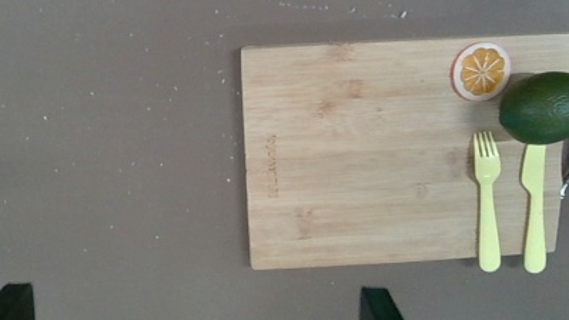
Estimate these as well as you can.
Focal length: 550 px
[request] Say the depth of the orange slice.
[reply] 53.4 cm
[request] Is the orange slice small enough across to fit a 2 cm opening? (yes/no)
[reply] no
